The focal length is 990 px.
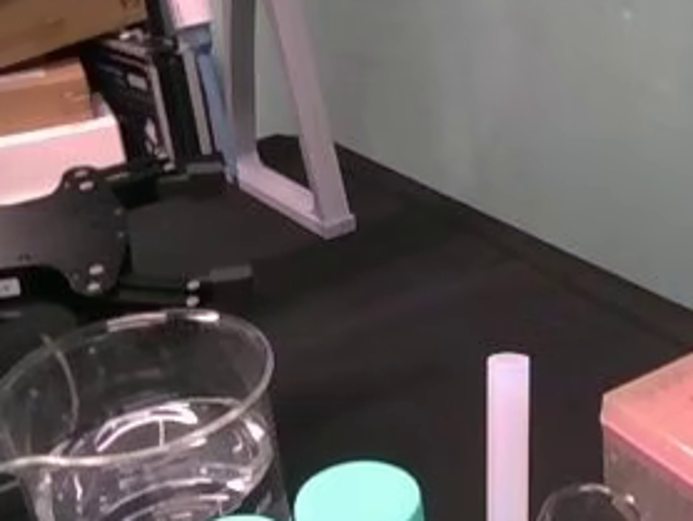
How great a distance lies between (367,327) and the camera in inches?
23.60

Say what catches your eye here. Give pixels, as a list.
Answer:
- rod (507, 489)

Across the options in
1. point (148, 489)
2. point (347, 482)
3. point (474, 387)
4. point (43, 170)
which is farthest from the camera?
point (43, 170)

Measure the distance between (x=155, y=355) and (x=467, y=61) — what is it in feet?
2.770

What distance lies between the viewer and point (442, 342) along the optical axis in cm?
57.4

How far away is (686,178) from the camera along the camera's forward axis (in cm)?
90.9

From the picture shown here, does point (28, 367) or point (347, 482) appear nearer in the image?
point (347, 482)

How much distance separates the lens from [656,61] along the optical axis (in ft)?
2.933

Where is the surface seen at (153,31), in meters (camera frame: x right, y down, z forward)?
(-0.339, -0.408, 1.784)

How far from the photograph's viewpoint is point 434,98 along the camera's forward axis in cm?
123.7

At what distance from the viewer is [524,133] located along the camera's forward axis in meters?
1.100

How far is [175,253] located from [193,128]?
0.995 meters

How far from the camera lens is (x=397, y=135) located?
4.423ft

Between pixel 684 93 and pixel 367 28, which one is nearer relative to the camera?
pixel 684 93

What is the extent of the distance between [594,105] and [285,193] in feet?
1.260

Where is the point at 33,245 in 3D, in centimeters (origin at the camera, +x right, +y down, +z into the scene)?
(-13.6, -0.7, 44.7)

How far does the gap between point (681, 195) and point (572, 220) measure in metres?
0.174

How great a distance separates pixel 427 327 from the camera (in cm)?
59.1
